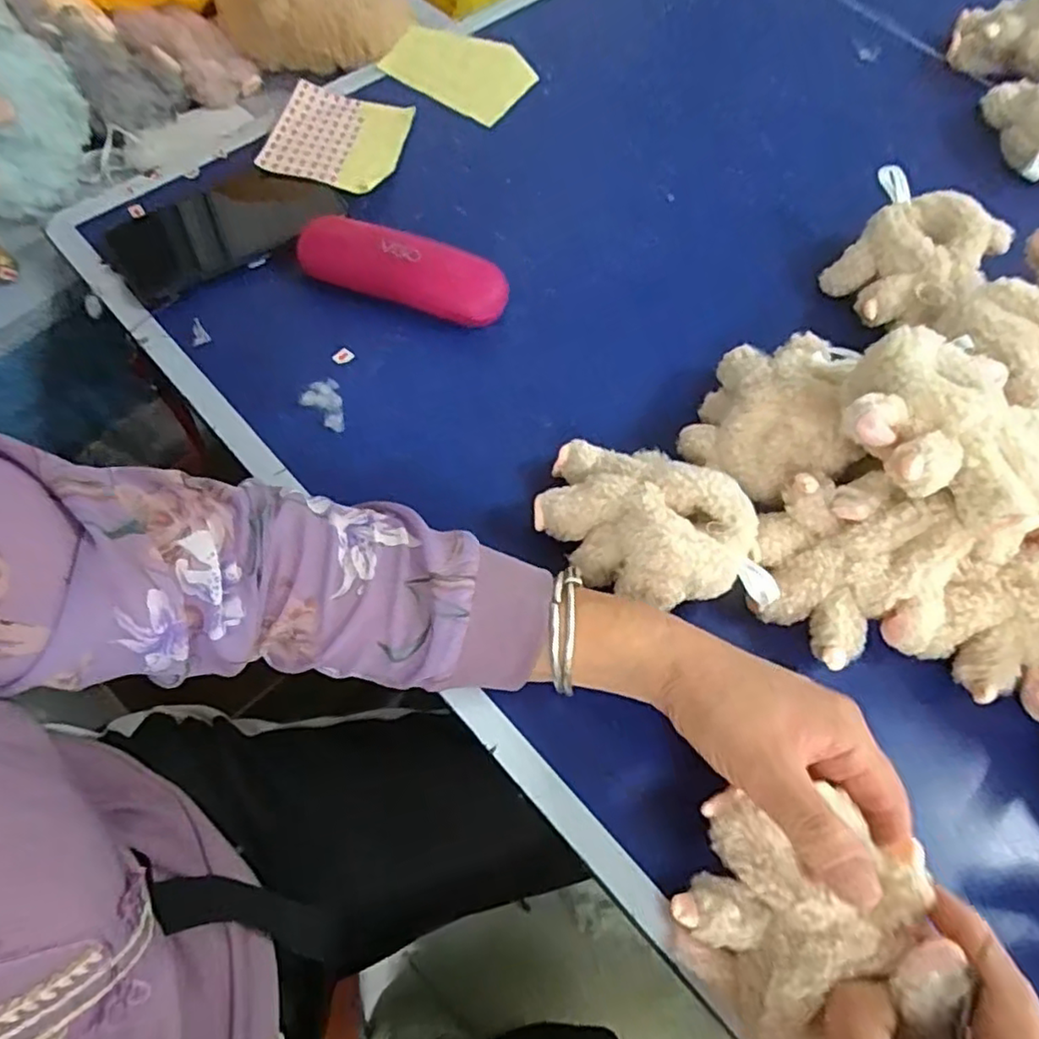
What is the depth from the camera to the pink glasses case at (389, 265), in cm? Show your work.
Opposite edges: (298, 237), (507, 302)
Physical span across the line of sight ≈ 15.7 cm
Span in pixels = √((507 − 298)² + (302 − 237)²) = 219 px
Focal length ≈ 650 px
Distance from the camera = focal length × physical span ÷ span in pixels = 650 × 15.7 ÷ 219 = 46.6 cm
